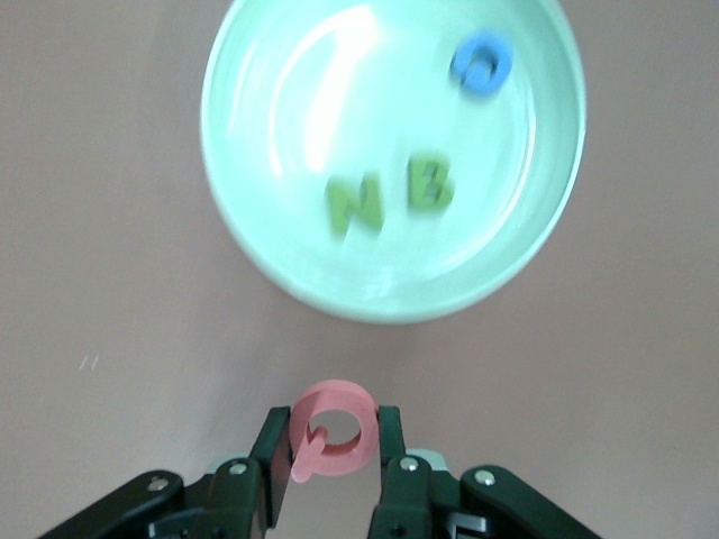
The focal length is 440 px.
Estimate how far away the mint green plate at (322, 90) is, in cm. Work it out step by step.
Actual size ≈ 19.4 cm
Edges: (206, 161), (579, 161)
Apparent size = 579 − 206 = 373 px
Distance = focal length × actual size / apparent size = 440 × 19.4 / 373 = 22.9 cm
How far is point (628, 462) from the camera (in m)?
0.30
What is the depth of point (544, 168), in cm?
24.3
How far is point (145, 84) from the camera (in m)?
0.23
